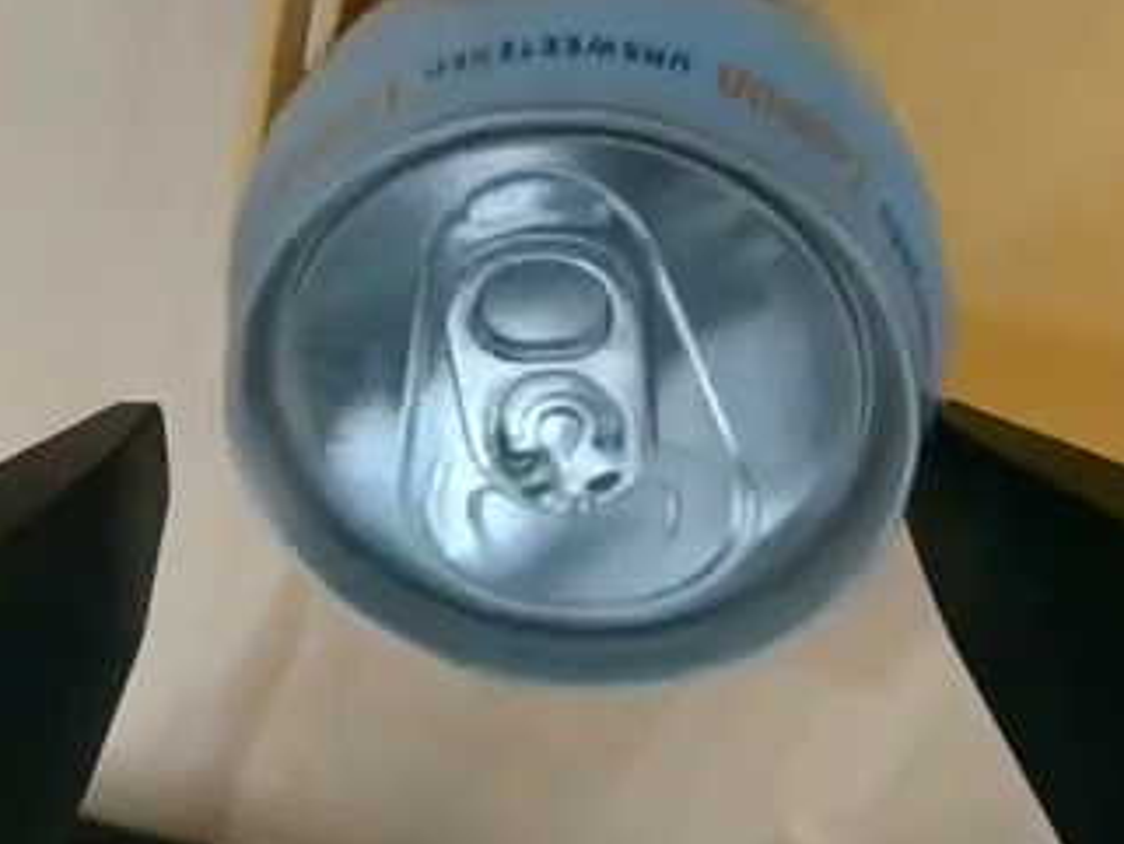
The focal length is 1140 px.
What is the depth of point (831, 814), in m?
0.300
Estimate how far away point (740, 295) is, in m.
0.085
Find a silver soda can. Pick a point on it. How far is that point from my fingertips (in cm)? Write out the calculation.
Where the fingertips would meet: pixel (552, 462), depth ~ 11.0 cm
Silver soda can: pixel (590, 302), depth ~ 8.5 cm
Forward = object depth - fingertip depth = 8.5 - 11.0 = -2.5 cm
Right of the fingertips ~ 0.1 cm
Down from the fingertips ~ -1.6 cm
Distance = sqrt(forward**2 + right**2 + down**2) = sqrt((-2.5)**2 + 0.1**2 + (-1.6)**2) = 3.0 cm
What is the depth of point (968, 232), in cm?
21.5
